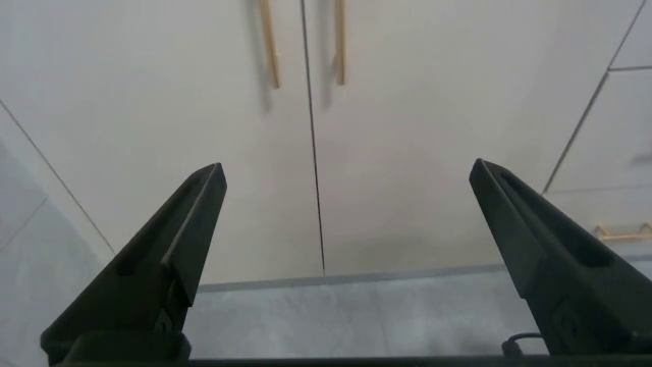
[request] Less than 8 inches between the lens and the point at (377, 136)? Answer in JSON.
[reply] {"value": false}
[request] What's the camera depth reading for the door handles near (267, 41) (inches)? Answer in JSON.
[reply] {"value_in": 14.4}
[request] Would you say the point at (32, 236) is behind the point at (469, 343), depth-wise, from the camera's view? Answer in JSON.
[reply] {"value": false}
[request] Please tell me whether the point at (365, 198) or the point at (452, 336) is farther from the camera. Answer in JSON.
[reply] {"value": "point at (452, 336)"}
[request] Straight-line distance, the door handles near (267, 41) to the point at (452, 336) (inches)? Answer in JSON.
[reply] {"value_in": 26.9}
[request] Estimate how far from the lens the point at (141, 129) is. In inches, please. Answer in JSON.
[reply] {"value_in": 17.4}
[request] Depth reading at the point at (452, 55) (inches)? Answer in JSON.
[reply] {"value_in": 15.5}
